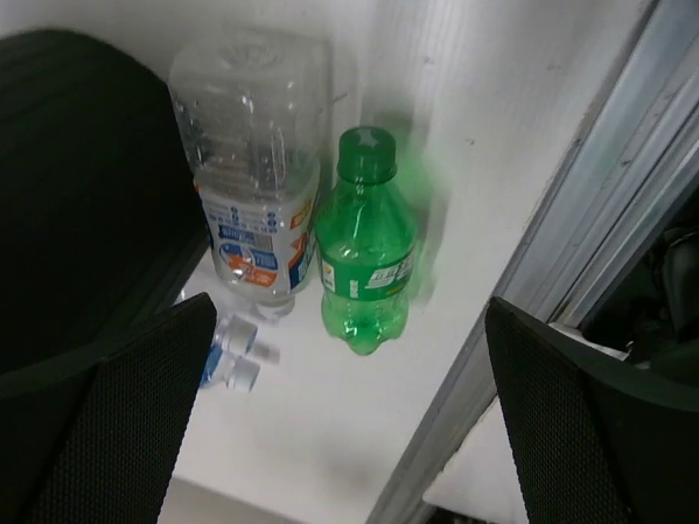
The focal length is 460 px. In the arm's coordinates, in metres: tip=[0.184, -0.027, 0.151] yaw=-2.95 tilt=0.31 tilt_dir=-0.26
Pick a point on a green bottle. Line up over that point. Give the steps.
Green bottle: at (365, 226)
Where the gripper would land: (431, 110)
Offset right in the image: about -0.023 m
Offset up in the image: about -0.050 m
Image right, in the arm's axes = (cos(yaw), sin(yaw)) = (cos(-2.95), sin(-2.95)) = (-0.982, -0.190)
Image up, in the arm's axes = (-sin(yaw), cos(yaw)) = (0.190, -0.982)
Move = offset right * image right + offset up * image up = -0.023 * (-0.982, -0.190) + (-0.050) * (0.190, -0.982) = (0.013, 0.053) m
Target = tip + move = (0.184, -0.027) + (0.013, 0.053) = (0.197, 0.026) m
Length of the move = sqrt(0.013^2 + 0.053^2) = 0.055 m
Lined up before moving (within 0.02 m)? 0.055 >= 0.02, so no
